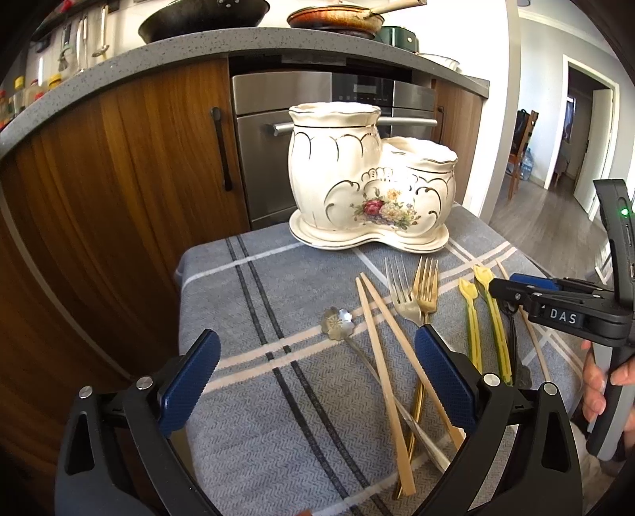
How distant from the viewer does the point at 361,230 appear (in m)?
0.251

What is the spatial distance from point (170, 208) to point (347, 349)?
0.370 m

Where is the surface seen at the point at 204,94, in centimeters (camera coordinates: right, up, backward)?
(-17.9, 26.5, -28.8)

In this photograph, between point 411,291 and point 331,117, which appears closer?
point 331,117

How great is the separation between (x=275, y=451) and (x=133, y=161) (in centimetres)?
41.5

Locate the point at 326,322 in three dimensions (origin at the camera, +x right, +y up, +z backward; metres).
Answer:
(0.007, -0.050, -0.199)

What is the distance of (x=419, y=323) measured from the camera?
18.8 cm

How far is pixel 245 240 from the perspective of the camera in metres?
0.290

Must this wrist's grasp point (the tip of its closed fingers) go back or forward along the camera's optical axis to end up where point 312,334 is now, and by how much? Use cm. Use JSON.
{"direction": "forward", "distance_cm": 6.2}

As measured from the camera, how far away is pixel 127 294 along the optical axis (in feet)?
1.260

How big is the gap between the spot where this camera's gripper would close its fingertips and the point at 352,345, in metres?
0.066

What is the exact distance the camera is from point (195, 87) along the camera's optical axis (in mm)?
272

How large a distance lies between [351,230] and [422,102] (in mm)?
584

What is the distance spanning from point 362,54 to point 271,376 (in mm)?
545

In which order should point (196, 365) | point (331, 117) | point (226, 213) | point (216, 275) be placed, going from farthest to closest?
point (226, 213) > point (216, 275) > point (331, 117) > point (196, 365)

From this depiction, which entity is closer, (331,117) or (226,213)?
(331,117)

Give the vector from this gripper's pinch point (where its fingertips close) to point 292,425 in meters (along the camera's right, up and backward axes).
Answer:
(-0.016, -0.072, -0.003)

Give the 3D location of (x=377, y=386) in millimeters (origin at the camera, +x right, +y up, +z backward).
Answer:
(43, -89, -155)

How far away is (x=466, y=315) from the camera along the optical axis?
199 millimetres

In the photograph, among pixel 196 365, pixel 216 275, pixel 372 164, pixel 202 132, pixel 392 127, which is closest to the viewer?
pixel 196 365

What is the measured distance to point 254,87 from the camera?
12.80 inches

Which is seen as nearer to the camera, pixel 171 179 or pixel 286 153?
pixel 171 179

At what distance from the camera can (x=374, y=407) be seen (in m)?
0.143

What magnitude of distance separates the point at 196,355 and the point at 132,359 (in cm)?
60.4

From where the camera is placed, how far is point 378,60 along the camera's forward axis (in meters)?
0.403

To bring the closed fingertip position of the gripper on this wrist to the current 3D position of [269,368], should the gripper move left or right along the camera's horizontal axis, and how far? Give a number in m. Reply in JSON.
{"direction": "left", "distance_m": 0.035}

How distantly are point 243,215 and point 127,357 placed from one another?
471 mm
